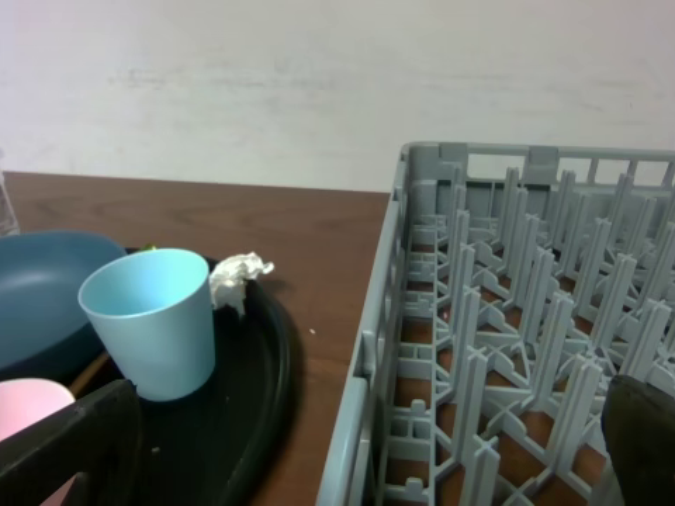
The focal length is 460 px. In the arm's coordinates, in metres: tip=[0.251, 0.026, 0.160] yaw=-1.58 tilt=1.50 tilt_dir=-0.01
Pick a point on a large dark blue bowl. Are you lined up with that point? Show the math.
Large dark blue bowl: at (11, 331)
Where the gripper would land if lowered vertically: below the picture
Gap right in the picture ≈ -0.300 m
Gap up in the picture ≈ 0.226 m
Picture right, in the arm's axes = (cos(yaw), sin(yaw)) = (cos(-1.58), sin(-1.58)) = (-0.009, -1.000)
Picture up, in the arm's axes = (-sin(yaw), cos(yaw)) = (1.000, -0.009)
Move = gap right × picture right + gap up × picture up = -0.300 × (-0.009, -1.000) + 0.226 × (1.000, -0.009) = (0.229, 0.298) m
New position = tip + move = (0.251, 0.026) + (0.229, 0.298) = (0.480, 0.324) m
Distance to move = √(0.229² + 0.298²) = 0.376 m
Lined up (within 0.02 m)? 0.376 ≥ 0.02, so no
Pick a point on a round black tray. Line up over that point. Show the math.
Round black tray: at (214, 430)
Where the gripper would land if lowered vertically: below the picture
Gap right in the picture ≈ -0.105 m
Gap up in the picture ≈ 0.134 m
Picture right, in the arm's axes = (cos(yaw), sin(yaw)) = (cos(-1.58), sin(-1.58)) = (-0.009, -1.000)
Picture up, in the arm's axes = (-sin(yaw), cos(yaw)) = (1.000, -0.009)
Move = gap right × picture right + gap up × picture up = -0.105 × (-0.009, -1.000) + 0.134 × (1.000, -0.009) = (0.135, 0.104) m
New position = tip + move = (0.251, 0.026) + (0.135, 0.104) = (0.386, 0.130) m
Distance to move = √(0.135² + 0.104²) = 0.170 m
Already lined up (within 0.02 m)? 0.170 ≥ 0.02, so no
